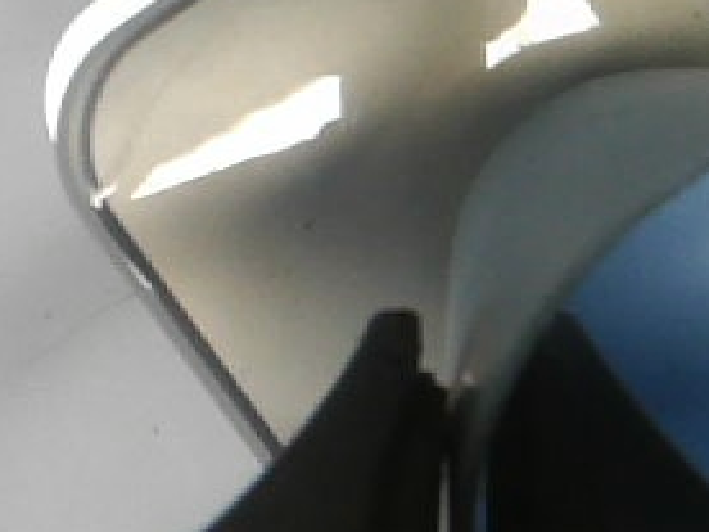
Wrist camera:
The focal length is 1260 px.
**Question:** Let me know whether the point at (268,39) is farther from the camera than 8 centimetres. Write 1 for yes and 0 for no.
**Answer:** 1

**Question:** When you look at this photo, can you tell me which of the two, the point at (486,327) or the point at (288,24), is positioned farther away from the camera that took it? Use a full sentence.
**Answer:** From the camera's viewpoint, the farther of the point at (486,327) and the point at (288,24) is the point at (288,24).

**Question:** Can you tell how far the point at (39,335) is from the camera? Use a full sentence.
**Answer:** The depth of the point at (39,335) is 23.0 centimetres.

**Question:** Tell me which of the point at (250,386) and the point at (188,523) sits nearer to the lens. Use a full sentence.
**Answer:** Comparing the point at (250,386) and the point at (188,523), the smaller distance from the camera belongs to the point at (250,386).

